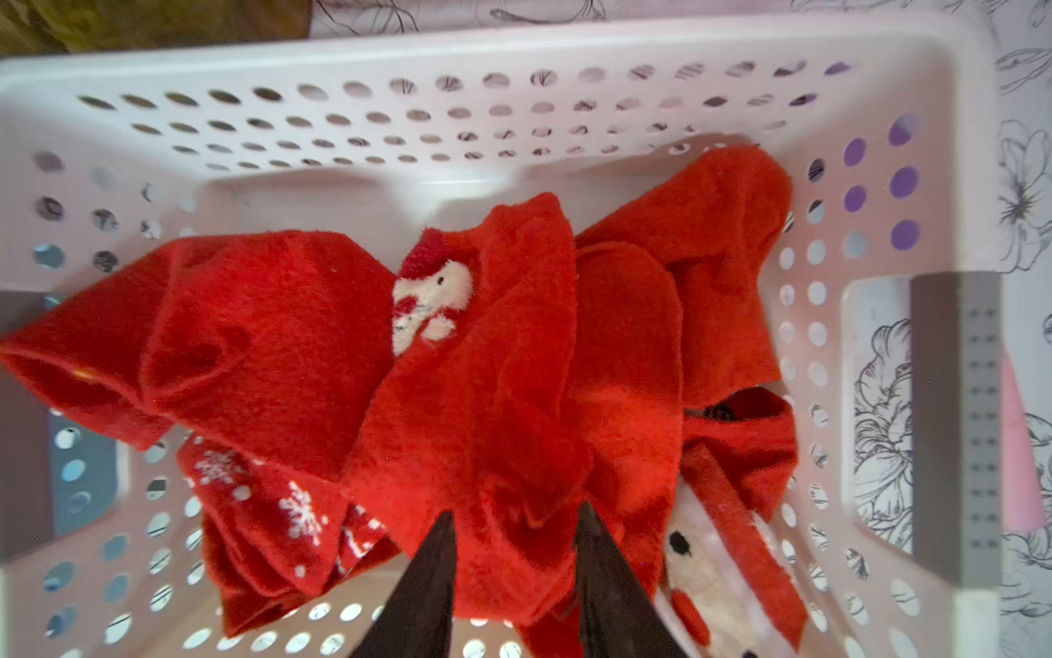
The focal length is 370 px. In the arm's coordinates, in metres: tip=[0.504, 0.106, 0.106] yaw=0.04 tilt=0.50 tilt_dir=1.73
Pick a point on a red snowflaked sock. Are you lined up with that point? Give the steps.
Red snowflaked sock: at (707, 220)
Where the gripper would land: (520, 517)
Offset right in the image ≈ 0.065 m
Offset up in the image ≈ 0.086 m
Image right, in the arm's axes = (cos(yaw), sin(yaw)) = (cos(0.04), sin(0.04)) = (0.999, 0.040)
Image up, in the arm's axes = (-sin(yaw), cos(yaw)) = (-0.040, 0.999)
Move = offset right × image right + offset up × image up = 0.065 × (0.999, 0.040) + 0.086 × (-0.040, 0.999) = (0.061, 0.089) m
Goal = tip + move = (0.504, 0.106) + (0.061, 0.089) = (0.565, 0.195) m
Distance to move = √(0.061² + 0.089²) = 0.108 m
Lined up (within 0.02 m)? 0.108 ≥ 0.02, so no
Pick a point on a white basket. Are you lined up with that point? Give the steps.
White basket: at (670, 90)
Where the gripper would land: (520, 517)
Offset right in the image ≈ 0.047 m
Offset up in the image ≈ 0.123 m
Image right, in the arm's axes = (cos(yaw), sin(yaw)) = (cos(0.04), sin(0.04)) = (0.999, 0.040)
Image up, in the arm's axes = (-sin(yaw), cos(yaw)) = (-0.040, 0.999)
Move = offset right × image right + offset up × image up = 0.047 × (0.999, 0.040) + 0.123 × (-0.040, 0.999) = (0.042, 0.125) m
Goal = tip + move = (0.504, 0.106) + (0.042, 0.125) = (0.546, 0.231) m
Distance to move = √(0.042² + 0.125²) = 0.132 m
Lined up (within 0.02 m)? 0.132 ≥ 0.02, so no
